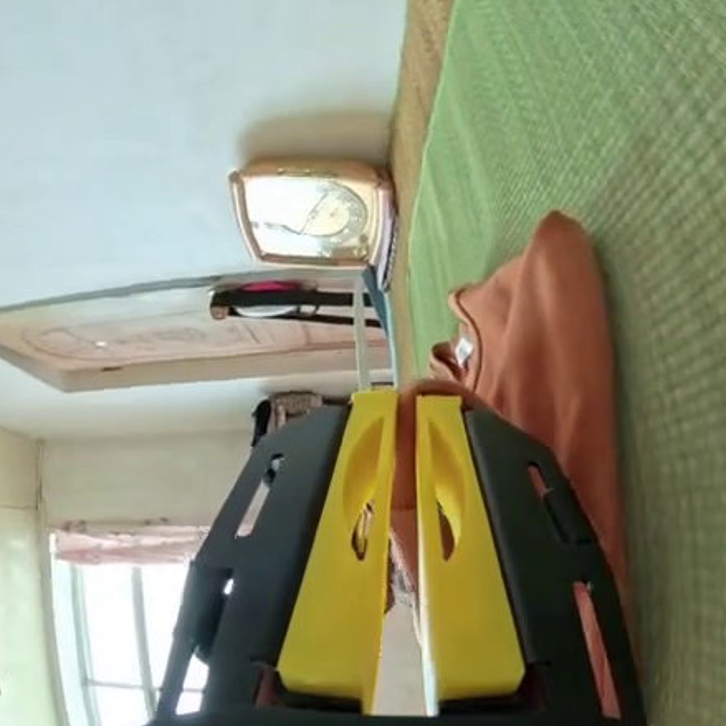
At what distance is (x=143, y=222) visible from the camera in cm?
108.2

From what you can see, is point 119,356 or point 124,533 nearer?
point 119,356

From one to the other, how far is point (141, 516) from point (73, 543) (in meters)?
0.592

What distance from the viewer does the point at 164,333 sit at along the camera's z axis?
5.908ft

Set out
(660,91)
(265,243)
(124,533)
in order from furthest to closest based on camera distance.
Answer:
(124,533), (265,243), (660,91)

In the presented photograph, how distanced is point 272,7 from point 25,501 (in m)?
3.544

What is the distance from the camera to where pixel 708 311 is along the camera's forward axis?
144 millimetres

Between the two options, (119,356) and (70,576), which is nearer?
(119,356)

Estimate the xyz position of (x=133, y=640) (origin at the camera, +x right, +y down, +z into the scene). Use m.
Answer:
(-1.761, 2.006, 2.806)

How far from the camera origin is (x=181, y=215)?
1081 millimetres

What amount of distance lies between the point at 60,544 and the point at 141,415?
1271 mm

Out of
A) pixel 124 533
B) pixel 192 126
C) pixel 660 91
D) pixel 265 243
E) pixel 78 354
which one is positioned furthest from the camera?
pixel 124 533

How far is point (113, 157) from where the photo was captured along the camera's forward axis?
85.7cm

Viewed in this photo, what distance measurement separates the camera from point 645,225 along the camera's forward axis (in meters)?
0.182

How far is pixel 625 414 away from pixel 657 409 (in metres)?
0.025

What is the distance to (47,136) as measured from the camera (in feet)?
2.486

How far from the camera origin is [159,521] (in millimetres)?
2868

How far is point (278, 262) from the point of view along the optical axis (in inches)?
47.02

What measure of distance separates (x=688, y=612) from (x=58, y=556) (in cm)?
377.4

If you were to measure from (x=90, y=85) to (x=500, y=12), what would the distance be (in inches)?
28.86

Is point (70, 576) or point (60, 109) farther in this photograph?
point (70, 576)

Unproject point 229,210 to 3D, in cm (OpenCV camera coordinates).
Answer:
(-32.9, -37.5, 108.5)

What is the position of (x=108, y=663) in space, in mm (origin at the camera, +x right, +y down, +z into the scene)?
(-2010, 2226, 2753)
